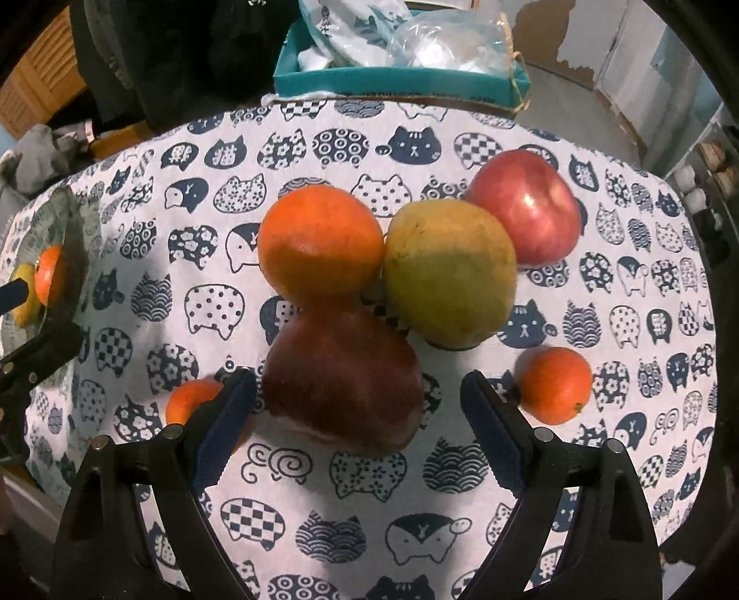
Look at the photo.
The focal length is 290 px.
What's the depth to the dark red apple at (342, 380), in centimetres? approx. 9.7 centimetres
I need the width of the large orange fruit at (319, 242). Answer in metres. approx. 0.060 metres
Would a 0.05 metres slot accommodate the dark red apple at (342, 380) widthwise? nope
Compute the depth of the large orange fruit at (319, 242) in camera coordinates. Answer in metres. approx. 0.125 metres
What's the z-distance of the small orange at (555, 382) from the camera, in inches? approx. 4.7 inches
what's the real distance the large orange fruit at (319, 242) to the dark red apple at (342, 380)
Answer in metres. approx. 0.061 metres
